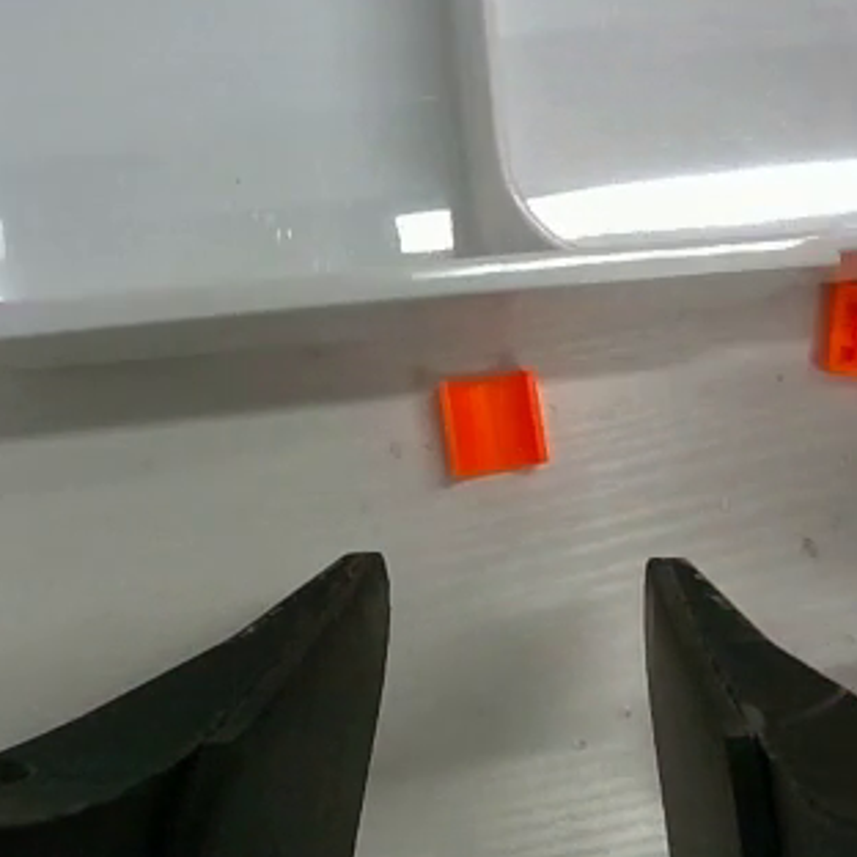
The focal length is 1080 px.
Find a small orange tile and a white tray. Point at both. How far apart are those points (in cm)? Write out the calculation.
Small orange tile: pixel (495, 432), depth ≈ 17.8 cm
White tray: pixel (105, 56), depth ≈ 16.9 cm
Gap in the image plane ≈ 8.5 cm
Depth gap = 17.8 - 16.9 = 0.9 cm
Straight-line distance = √(gap in the image plane² + depth gap²) = √(8.5² + 0.9²) = 8.5 cm
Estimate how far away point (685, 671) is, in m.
0.106
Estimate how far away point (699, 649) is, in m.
0.105
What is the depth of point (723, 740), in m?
0.084
